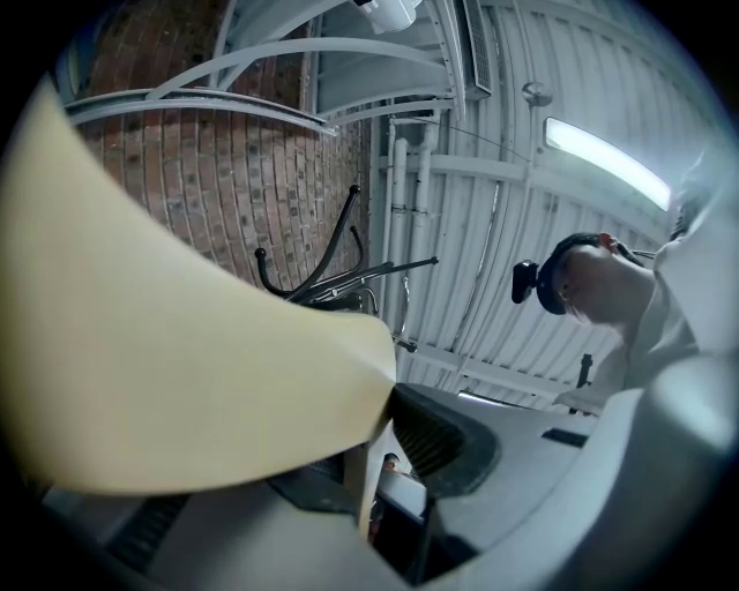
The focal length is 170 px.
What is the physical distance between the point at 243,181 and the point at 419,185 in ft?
3.464

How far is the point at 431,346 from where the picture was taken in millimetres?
2148

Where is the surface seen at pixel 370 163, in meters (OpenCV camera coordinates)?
(-0.026, -1.057, 1.179)

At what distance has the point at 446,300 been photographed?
1830 mm

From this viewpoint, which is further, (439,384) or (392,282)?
(439,384)

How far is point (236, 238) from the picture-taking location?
0.548 m

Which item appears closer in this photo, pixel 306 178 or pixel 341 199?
pixel 306 178

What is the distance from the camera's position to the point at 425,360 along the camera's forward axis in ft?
6.799

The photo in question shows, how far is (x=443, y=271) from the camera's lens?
5.588 feet

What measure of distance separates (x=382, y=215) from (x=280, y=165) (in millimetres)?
950

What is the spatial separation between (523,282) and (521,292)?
2.5 centimetres

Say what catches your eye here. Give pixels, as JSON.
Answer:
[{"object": "cream cloth", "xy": [174, 348]}]

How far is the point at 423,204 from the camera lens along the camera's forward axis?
3.739 feet

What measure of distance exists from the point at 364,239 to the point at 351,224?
235 mm

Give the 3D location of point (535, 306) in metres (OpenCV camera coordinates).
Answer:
(1.613, 0.096, 1.370)

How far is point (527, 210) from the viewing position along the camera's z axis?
42.82 inches

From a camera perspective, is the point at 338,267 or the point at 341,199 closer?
the point at 341,199

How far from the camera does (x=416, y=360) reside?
242.5cm
